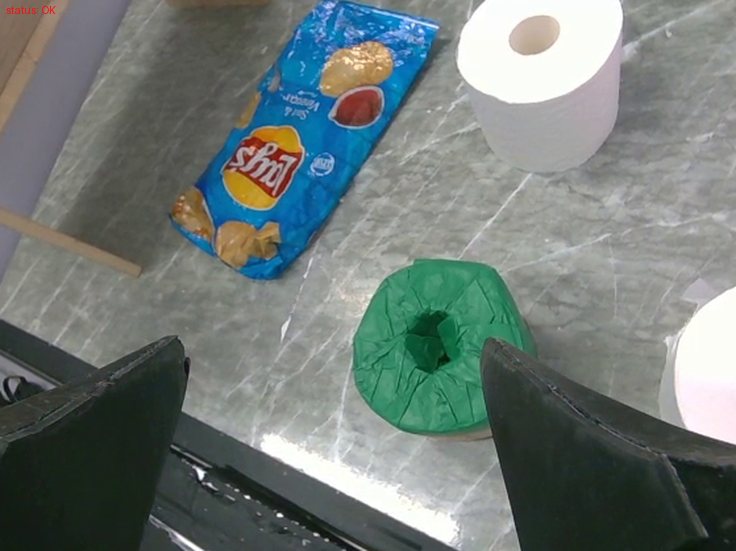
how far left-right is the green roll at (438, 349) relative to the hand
6.3 centimetres right, roughly.

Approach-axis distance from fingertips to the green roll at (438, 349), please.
About 10.7 centimetres.

